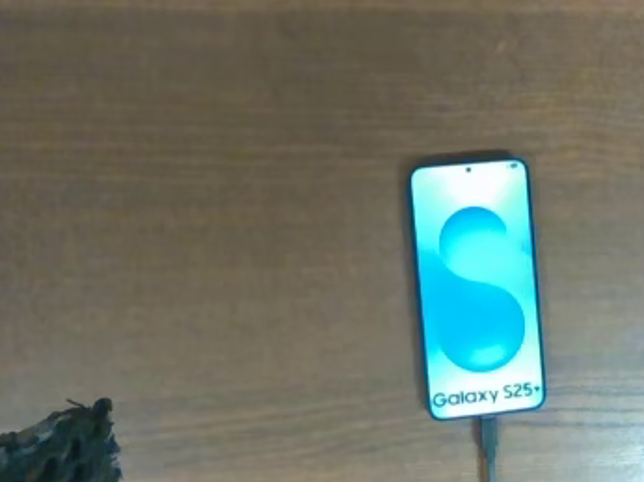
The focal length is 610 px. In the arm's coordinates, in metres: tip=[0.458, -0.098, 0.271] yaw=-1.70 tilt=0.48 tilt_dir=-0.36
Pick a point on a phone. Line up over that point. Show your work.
Phone: pixel (469, 194)
Where the gripper would land: (345, 292)
Offset right in the picture: about 0.076 m
Offset up in the picture: about 0.062 m
Picture right, in the arm's axes = (cos(yaw), sin(yaw)) = (cos(-1.70), sin(-1.70)) = (-0.129, -0.992)
Picture up, in the arm's axes = (-sin(yaw), cos(yaw)) = (0.992, -0.129)
Move = offset right * picture right + offset up * picture up = 0.076 * (-0.129, -0.992) + 0.062 * (0.992, -0.129) = (0.052, -0.083) m
New position = tip + move = (0.458, -0.098) + (0.052, -0.083) = (0.510, -0.181) m
Distance to move = sqrt(0.052^2 + (-0.083)^2) = 0.098 m
Lined up before moving (within 0.02 m)? 0.098 >= 0.02, so no
